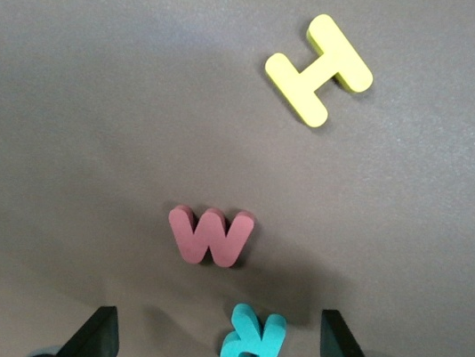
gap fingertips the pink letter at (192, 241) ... 4.8 cm
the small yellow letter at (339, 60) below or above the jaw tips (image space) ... above
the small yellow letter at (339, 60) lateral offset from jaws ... 4.6 cm right
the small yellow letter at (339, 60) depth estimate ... 12.5 cm
